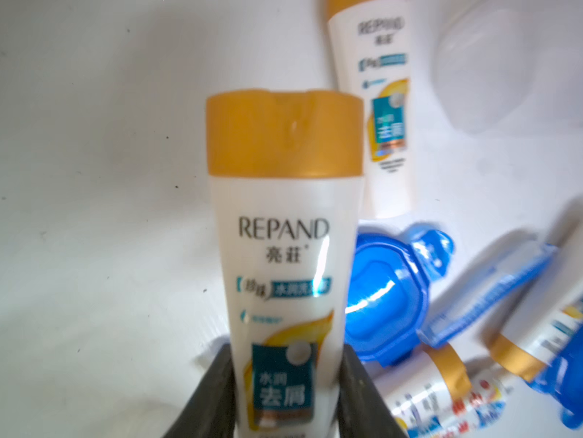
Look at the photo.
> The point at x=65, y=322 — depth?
14.6 centimeters
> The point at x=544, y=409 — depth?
22.4 centimeters
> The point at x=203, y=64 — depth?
12.7 centimeters
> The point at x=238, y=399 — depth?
6.6 centimeters
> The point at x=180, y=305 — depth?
15.3 centimeters
